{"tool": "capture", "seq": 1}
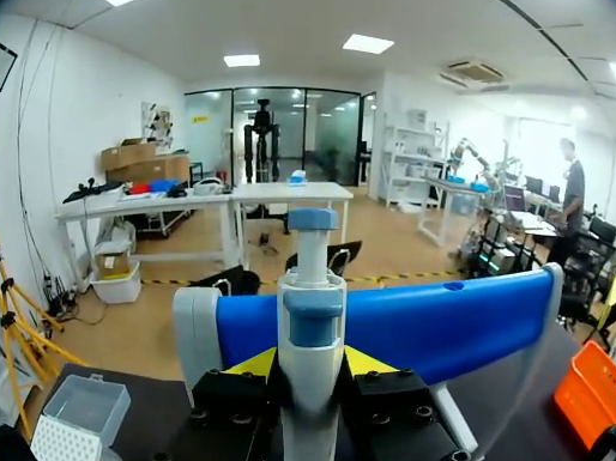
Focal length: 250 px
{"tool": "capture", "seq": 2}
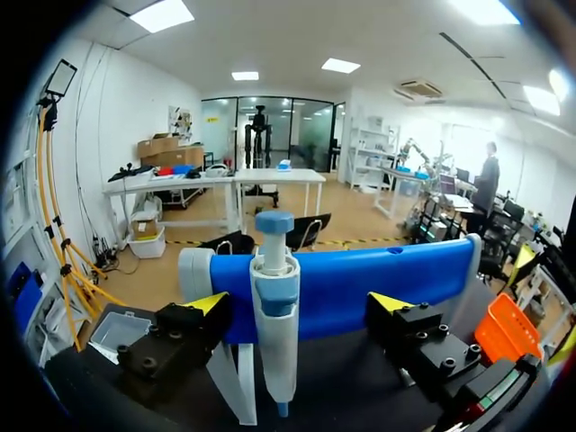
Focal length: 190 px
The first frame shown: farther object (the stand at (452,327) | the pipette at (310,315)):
stand
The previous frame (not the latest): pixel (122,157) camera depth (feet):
7.3
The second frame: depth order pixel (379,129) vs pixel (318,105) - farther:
pixel (318,105)
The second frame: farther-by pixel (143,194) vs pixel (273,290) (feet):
6.8
